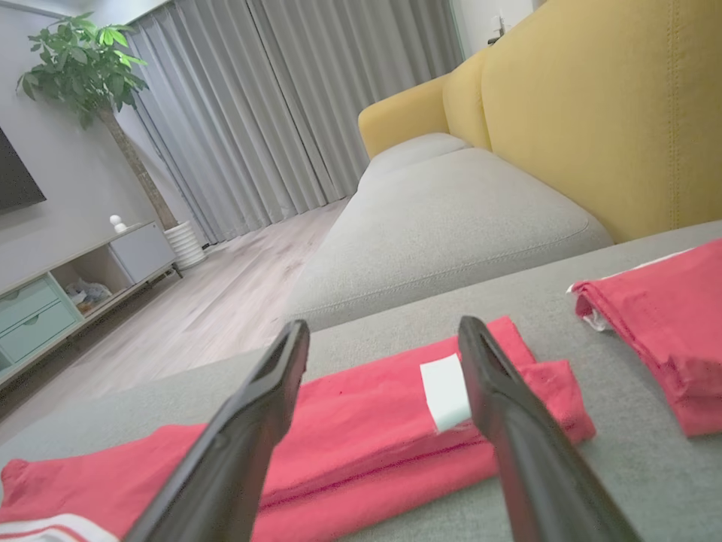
Between the garment near (363, 421) and the yellow backrest near (648, 98), the greater distance from the camera belongs to the yellow backrest.
Along the camera's viewing axis, the spot at (70, 75) is 2.66 meters out.
The spot at (402, 27) sits 3.17 meters from the camera.
Of the spot at (142, 31) and the spot at (132, 268), the camera is closer to the spot at (132, 268).
The segment joining the yellow backrest near (648, 98) and the garment near (363, 421) has a length of 0.52 meters.
